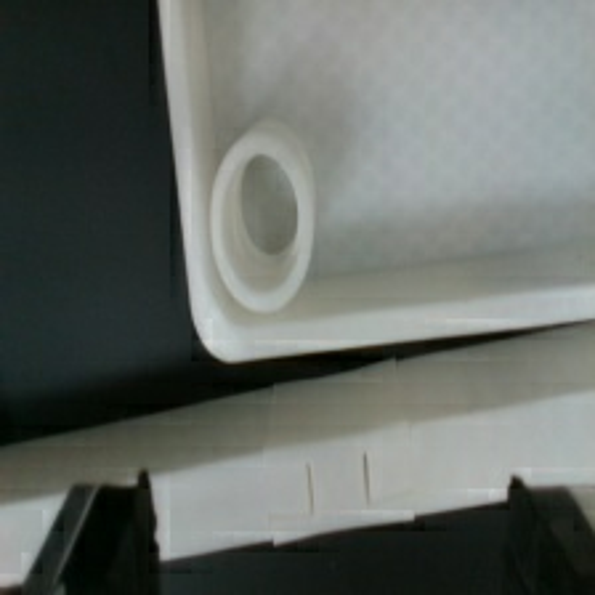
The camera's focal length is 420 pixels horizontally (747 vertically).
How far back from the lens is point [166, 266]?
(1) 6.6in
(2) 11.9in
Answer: 1
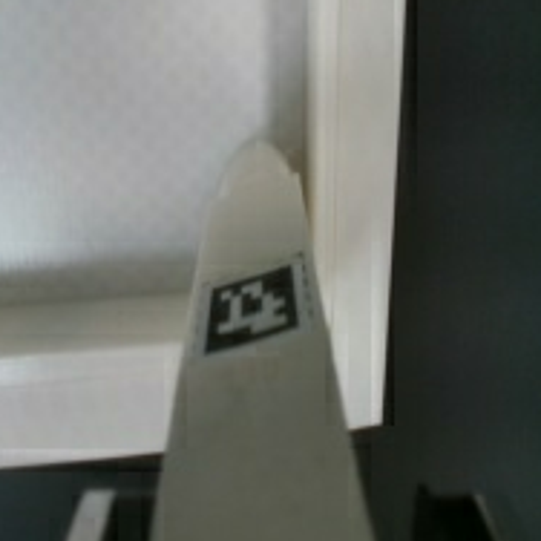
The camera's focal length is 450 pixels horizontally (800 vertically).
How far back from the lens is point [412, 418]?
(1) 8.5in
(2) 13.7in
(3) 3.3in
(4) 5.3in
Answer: 1
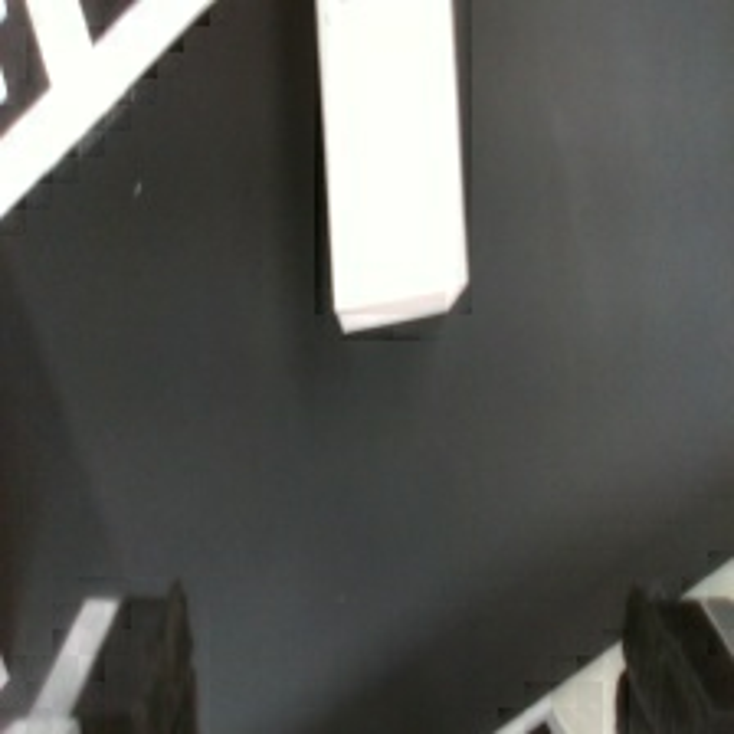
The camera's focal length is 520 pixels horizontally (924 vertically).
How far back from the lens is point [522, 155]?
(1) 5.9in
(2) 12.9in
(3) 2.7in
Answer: 1
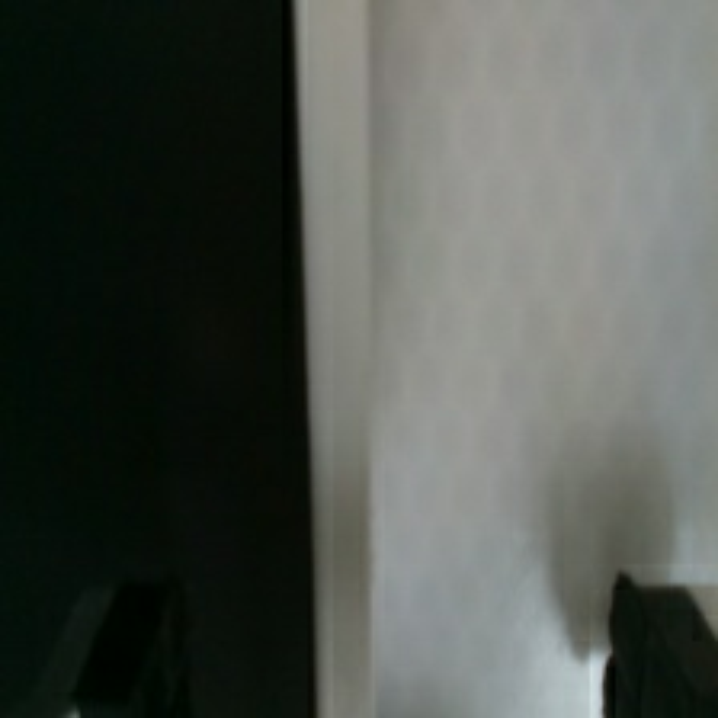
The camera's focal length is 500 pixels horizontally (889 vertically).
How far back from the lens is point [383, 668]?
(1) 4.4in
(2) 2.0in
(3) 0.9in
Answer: 1
